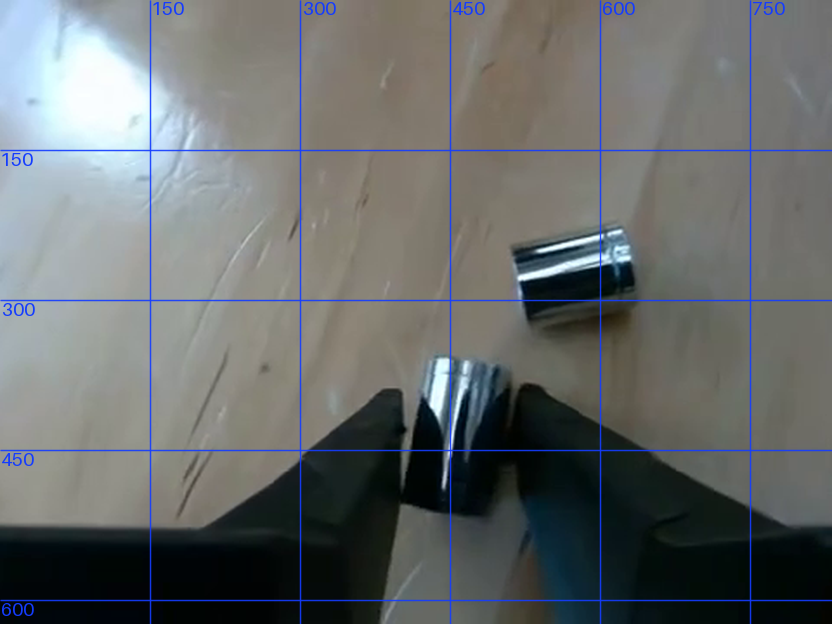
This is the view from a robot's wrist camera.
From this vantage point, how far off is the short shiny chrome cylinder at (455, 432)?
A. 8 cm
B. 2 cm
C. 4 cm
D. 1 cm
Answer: A
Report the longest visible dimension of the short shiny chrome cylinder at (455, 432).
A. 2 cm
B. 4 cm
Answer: A
